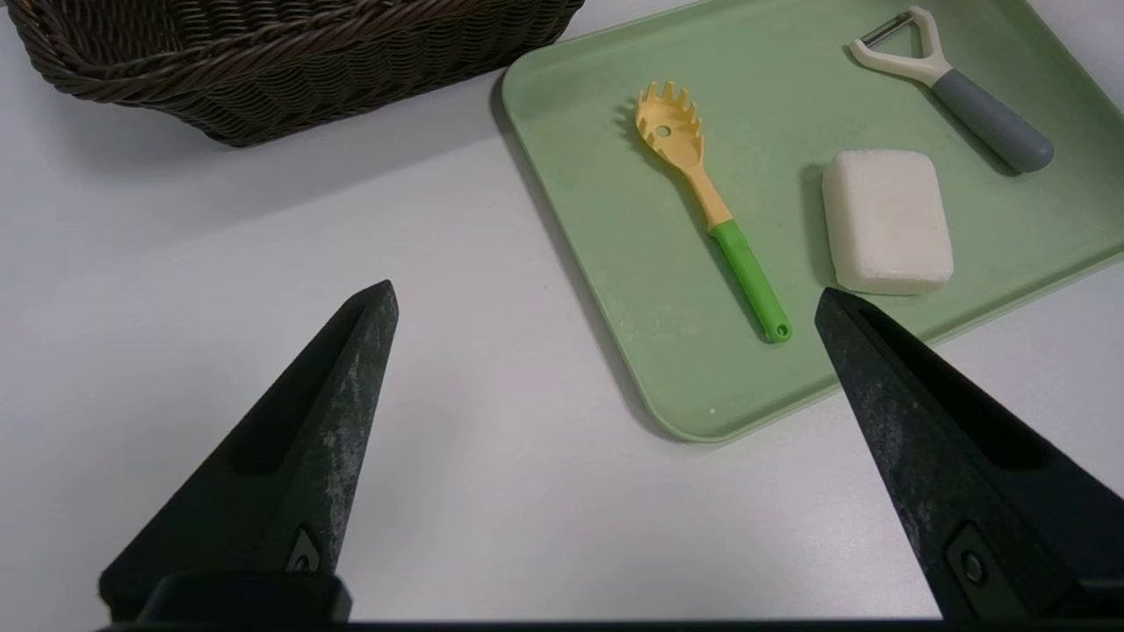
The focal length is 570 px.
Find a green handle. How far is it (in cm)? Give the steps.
Position in the image: (727, 233)
Edge pixels: (721, 224), (785, 340)
Size in the image = sqrt((785 - 721)**2 + (340 - 224)**2) = 132 px
Physical size ~ 7.5 cm
Depth = focal length * physical size / size in the image = 570 * 7.5 / 132 = 32.4 cm
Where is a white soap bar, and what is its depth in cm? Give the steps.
Position in the image: (883, 207)
Edge pixels: (876, 150), (897, 294)
Size in the image = sqrt((897 - 876)**2 + (294 - 150)**2) = 146 px
Physical size ~ 8.5 cm
Depth = focal length * physical size / size in the image = 570 * 8.5 / 146 = 33.2 cm
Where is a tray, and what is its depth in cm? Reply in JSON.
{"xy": [794, 106], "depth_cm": 37.1}
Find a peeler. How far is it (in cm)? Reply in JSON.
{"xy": [1024, 147], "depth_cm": 34.8}
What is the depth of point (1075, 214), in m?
0.357
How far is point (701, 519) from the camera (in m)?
0.290
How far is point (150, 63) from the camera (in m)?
0.242
